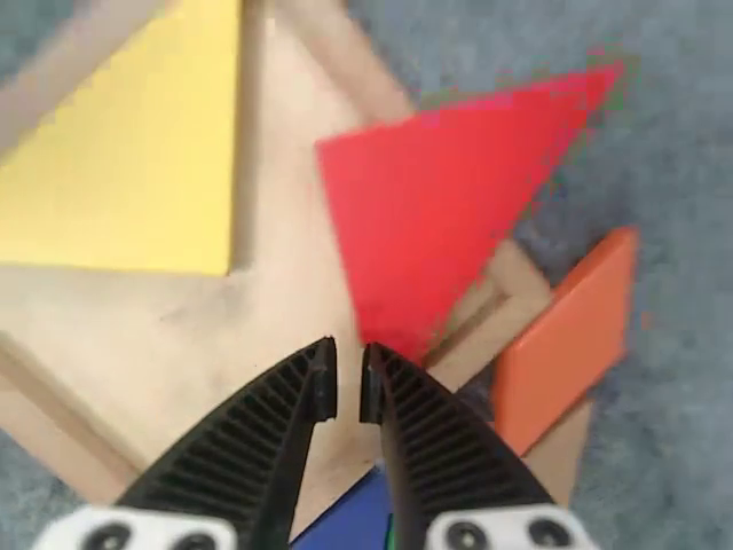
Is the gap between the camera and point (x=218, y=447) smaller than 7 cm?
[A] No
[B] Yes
[A] No
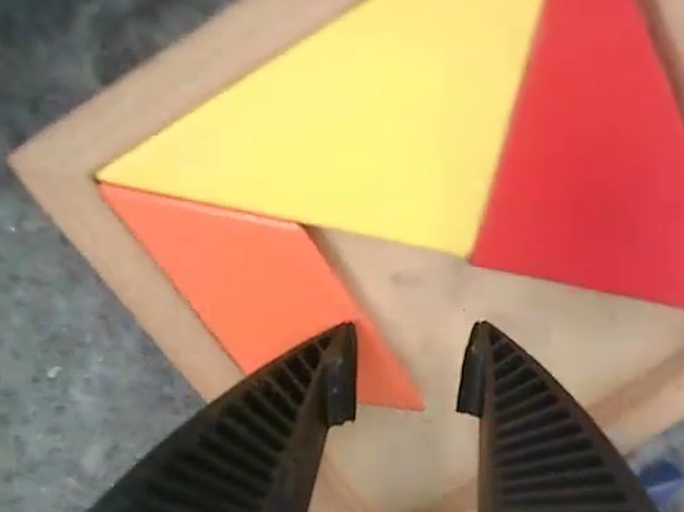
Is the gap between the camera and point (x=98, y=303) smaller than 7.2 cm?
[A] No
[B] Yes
[A] No
